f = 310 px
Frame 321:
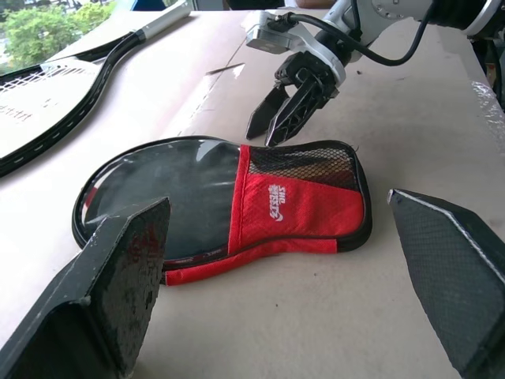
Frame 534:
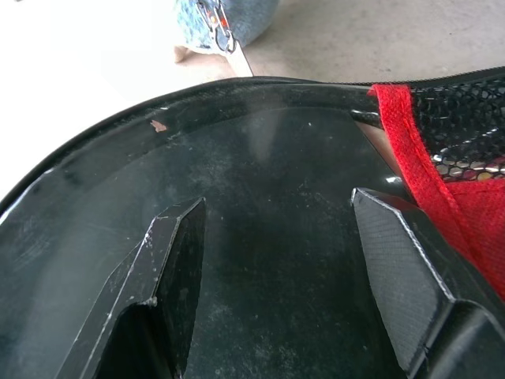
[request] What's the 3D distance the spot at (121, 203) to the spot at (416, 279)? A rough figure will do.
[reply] 10 centimeters.
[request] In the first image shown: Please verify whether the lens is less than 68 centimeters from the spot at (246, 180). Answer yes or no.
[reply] Yes.
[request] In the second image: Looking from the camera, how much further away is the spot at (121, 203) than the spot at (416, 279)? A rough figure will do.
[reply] 6 centimeters.
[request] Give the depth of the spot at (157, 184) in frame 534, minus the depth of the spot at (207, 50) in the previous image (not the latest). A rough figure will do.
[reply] -42 centimeters.
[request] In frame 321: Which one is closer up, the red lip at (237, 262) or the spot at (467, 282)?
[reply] The spot at (467, 282).
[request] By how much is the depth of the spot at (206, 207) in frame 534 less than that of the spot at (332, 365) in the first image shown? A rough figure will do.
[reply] 8 centimeters.
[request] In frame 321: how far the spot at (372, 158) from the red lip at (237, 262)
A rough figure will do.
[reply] 18 centimeters.
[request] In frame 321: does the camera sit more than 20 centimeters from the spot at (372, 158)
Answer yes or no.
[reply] Yes.
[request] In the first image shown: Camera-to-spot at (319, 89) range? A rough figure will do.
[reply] 30 centimeters.
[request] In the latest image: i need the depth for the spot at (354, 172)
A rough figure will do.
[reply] 12 centimeters.
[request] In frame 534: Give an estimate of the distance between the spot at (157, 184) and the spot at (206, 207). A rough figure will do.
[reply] 2 centimeters.
